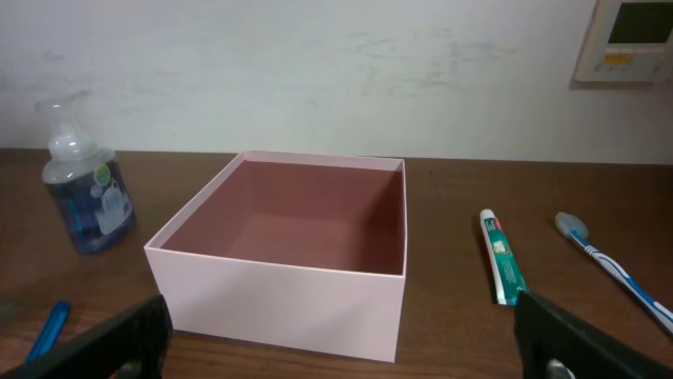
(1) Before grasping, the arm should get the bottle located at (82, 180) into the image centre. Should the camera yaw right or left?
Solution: left
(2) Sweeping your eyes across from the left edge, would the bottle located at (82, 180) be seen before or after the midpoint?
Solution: before
